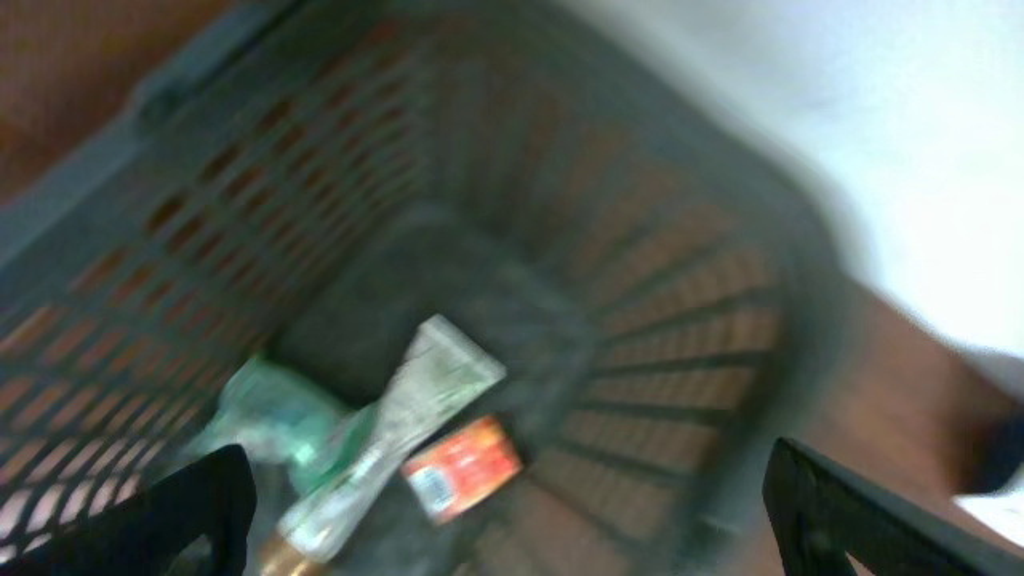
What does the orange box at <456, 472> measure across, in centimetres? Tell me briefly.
The real width of the orange box at <456, 472> is roughly 5.5 centimetres.
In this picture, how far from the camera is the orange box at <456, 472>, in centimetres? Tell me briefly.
The orange box at <456, 472> sits 40.5 centimetres from the camera.
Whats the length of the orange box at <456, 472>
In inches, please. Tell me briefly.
The true length of the orange box at <456, 472>, not its pixel size, is 3.1 inches.
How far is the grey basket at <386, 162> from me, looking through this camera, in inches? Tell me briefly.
The grey basket at <386, 162> is at a depth of 15.2 inches.
